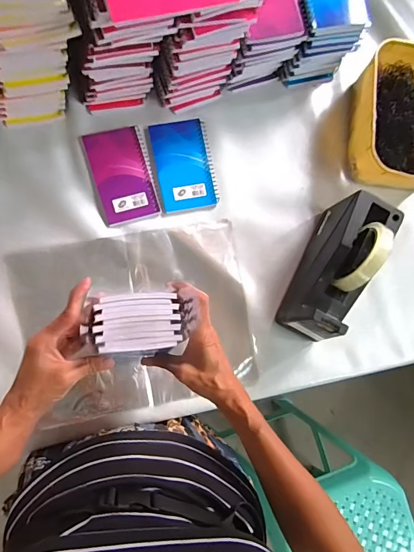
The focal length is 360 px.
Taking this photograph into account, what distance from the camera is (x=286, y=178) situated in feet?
2.042

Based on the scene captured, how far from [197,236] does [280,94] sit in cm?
27.2

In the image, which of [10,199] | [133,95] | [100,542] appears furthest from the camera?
[133,95]

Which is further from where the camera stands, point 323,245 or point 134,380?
point 323,245

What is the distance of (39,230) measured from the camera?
0.511m

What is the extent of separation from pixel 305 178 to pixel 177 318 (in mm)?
373

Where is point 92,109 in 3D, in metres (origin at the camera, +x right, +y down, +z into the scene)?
(-0.173, -0.239, 0.563)

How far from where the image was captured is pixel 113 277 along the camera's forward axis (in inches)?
20.56

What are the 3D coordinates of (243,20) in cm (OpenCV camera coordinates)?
(3.6, -29.2, 48.6)

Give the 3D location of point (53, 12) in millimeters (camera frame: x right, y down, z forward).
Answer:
(-156, -255, 389)

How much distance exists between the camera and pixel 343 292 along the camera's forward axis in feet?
1.746

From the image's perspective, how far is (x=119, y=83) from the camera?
53.1 centimetres

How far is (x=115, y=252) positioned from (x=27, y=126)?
0.218 m

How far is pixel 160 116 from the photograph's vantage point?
58.8cm

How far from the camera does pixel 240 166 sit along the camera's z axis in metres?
0.609

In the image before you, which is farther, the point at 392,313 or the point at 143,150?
the point at 392,313

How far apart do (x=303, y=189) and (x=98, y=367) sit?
1.440 ft

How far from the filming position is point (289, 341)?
1.900 ft

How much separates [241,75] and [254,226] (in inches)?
8.50

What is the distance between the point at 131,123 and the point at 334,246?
1.134ft

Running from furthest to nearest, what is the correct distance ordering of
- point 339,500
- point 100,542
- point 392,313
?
point 339,500 > point 392,313 > point 100,542

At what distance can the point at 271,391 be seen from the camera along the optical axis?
55.8 cm
